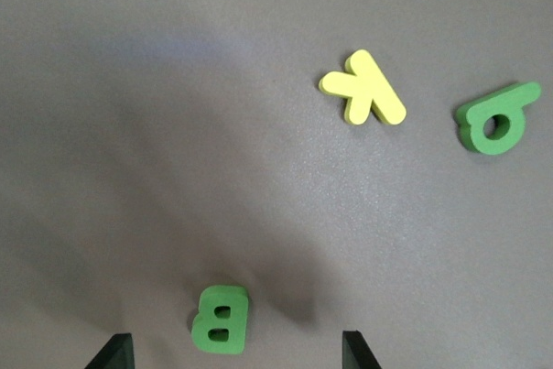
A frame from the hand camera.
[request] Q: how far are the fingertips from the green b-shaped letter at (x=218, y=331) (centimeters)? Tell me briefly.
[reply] From the end effector fingertips to the green b-shaped letter at (x=218, y=331) it is 1.0 cm.
